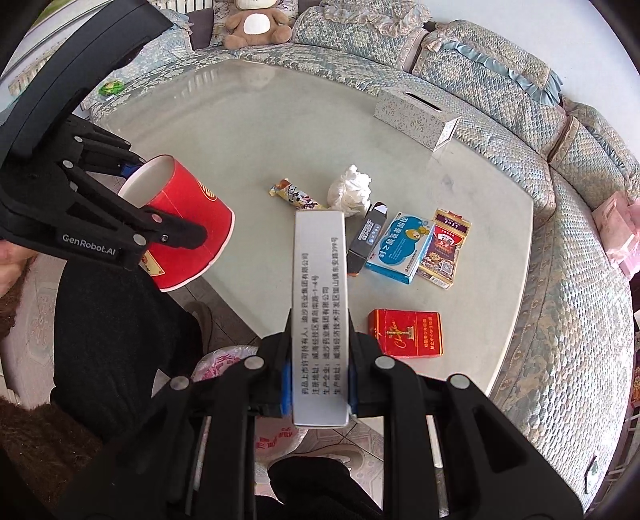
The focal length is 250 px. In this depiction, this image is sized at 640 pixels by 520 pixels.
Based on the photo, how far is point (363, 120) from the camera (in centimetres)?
53.5

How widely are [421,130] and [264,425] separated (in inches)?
32.98

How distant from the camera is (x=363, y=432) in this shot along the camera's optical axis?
57.8cm

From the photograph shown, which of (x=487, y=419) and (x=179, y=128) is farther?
(x=179, y=128)

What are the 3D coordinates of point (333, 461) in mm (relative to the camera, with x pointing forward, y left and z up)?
(447, -32, -502)

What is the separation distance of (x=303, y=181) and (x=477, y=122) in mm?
970

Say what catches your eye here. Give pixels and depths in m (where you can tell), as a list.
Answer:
- long white medicine box [320,320]: 0.083 m
- printed plastic bag [224,360]
- quilted sofa [579,280]

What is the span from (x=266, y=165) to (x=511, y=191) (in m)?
0.591

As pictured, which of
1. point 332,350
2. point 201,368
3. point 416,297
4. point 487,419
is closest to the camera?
point 487,419

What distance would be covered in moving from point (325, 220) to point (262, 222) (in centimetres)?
27.2

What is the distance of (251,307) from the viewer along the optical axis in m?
0.288

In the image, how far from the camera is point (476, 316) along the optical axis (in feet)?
0.988

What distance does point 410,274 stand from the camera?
28.5cm

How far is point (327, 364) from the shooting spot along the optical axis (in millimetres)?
78

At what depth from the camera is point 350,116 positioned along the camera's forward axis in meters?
0.541

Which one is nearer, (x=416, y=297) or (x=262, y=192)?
(x=416, y=297)

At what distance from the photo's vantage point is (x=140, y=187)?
0.410 feet

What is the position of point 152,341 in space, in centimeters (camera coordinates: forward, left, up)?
(35.8, 31.2, -15.7)
